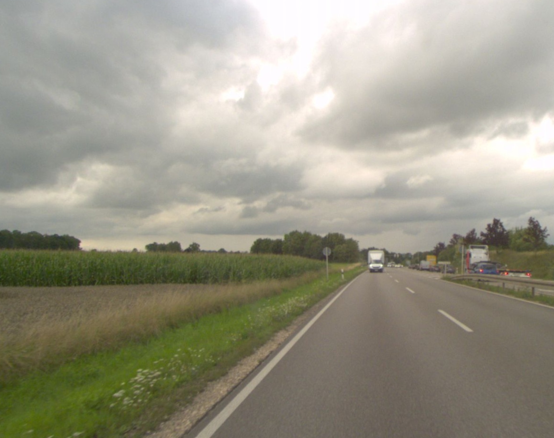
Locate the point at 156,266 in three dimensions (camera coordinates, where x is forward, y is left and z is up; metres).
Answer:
(28.00, 6.87, -3.01)

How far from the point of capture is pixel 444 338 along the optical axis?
8.45 meters

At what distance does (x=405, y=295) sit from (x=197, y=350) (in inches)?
528

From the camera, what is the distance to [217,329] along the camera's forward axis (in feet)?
40.6

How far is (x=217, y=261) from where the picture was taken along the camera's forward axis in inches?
1198

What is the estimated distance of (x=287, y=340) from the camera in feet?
30.6

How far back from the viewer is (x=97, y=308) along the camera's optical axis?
14012 mm

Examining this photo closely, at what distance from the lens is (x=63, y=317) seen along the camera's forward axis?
12358 mm

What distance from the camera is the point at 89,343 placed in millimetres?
8965

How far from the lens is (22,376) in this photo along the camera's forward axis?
24.2 feet

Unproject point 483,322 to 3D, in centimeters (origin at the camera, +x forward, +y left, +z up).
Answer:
(1030, -543, -267)

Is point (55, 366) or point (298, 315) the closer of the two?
point (55, 366)

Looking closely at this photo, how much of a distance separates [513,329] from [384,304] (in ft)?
22.5

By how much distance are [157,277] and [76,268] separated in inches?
175

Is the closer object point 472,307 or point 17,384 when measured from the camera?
point 17,384

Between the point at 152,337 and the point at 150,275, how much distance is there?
17205 mm

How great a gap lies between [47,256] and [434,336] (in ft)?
101

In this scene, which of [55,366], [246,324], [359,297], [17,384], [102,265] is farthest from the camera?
[102,265]

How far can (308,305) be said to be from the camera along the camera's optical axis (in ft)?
52.1

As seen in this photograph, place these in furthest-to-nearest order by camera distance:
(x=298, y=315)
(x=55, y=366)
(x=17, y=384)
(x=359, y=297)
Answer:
(x=359, y=297)
(x=298, y=315)
(x=55, y=366)
(x=17, y=384)

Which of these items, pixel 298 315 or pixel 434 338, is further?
pixel 298 315

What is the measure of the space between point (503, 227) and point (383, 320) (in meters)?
71.2

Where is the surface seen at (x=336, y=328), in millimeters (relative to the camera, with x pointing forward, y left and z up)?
(10494, -1551, -2717)
